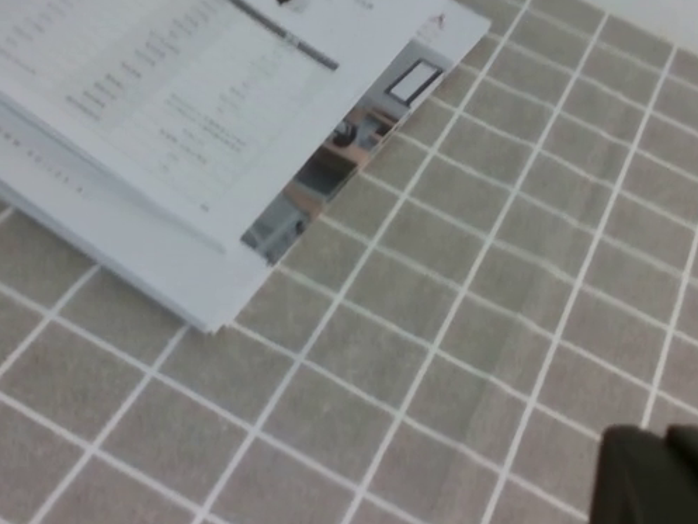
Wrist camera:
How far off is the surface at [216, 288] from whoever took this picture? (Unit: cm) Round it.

36 cm.

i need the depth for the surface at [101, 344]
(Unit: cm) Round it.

34 cm.

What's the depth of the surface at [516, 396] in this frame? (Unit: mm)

378 mm.

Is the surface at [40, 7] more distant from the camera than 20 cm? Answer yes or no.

Yes.

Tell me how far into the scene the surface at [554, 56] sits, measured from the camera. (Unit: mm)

525 mm.

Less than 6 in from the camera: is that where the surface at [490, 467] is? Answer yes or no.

No.

